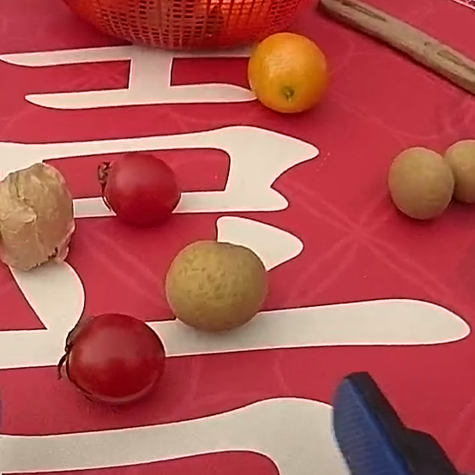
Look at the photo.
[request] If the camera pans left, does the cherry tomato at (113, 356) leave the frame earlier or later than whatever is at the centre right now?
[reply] Later
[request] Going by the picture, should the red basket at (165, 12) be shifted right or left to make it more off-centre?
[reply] Left
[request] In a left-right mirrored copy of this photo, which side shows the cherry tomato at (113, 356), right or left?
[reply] Right
